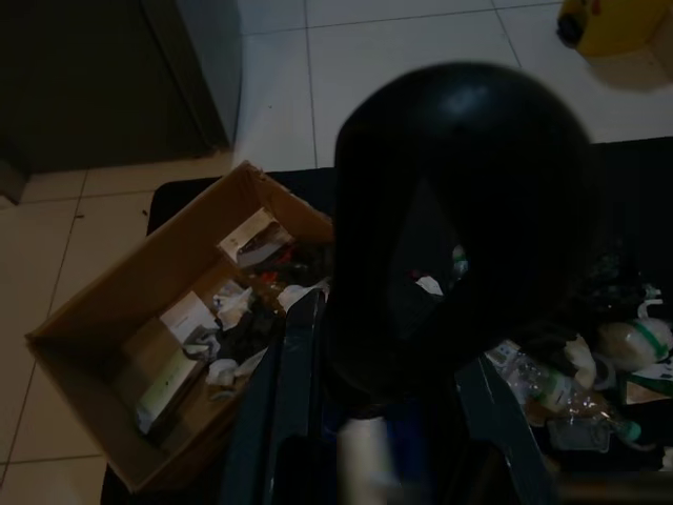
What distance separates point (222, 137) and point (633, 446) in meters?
0.800

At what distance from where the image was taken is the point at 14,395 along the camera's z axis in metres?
0.616

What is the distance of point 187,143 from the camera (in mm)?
803

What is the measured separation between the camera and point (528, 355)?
0.563m

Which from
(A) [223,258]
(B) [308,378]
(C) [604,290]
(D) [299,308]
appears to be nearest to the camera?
(B) [308,378]

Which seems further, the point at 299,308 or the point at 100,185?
the point at 100,185

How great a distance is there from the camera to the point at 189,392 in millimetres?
580

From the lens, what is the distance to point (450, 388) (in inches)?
2.79

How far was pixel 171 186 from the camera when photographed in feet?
2.553

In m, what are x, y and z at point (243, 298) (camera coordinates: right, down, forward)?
(-0.137, 0.065, 0.617)

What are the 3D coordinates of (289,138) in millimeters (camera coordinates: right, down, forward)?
(-92, -229, 826)

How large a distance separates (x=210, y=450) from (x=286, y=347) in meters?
0.507

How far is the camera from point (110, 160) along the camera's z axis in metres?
0.829

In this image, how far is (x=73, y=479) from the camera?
55.8 cm

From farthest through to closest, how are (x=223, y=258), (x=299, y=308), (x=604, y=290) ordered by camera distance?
(x=223, y=258) → (x=604, y=290) → (x=299, y=308)

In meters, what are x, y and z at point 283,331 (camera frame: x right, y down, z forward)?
(-0.011, 0.016, 0.087)

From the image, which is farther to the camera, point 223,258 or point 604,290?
point 223,258

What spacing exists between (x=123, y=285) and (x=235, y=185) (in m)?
0.208

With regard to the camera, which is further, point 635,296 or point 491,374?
point 635,296

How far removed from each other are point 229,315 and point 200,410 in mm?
135

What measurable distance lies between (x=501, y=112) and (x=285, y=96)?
97.5 centimetres

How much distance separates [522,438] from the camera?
0.067m

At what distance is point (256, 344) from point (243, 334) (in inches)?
0.91
